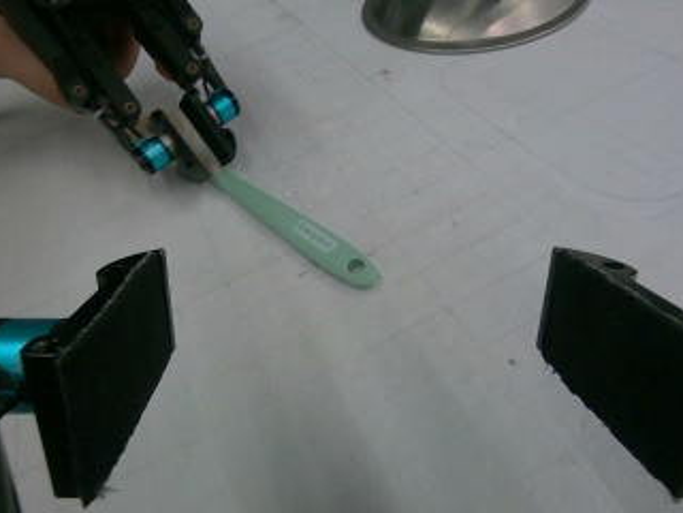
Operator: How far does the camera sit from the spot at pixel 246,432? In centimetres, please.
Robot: About 15.6 centimetres
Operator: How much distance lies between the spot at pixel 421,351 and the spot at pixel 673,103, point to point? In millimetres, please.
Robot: About 177 millimetres
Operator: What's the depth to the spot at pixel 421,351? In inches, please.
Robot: About 6.5 inches
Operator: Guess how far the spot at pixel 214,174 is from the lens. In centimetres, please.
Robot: About 24.2 centimetres
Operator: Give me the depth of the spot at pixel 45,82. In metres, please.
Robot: About 0.215 metres
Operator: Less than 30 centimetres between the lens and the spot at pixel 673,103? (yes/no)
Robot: Yes
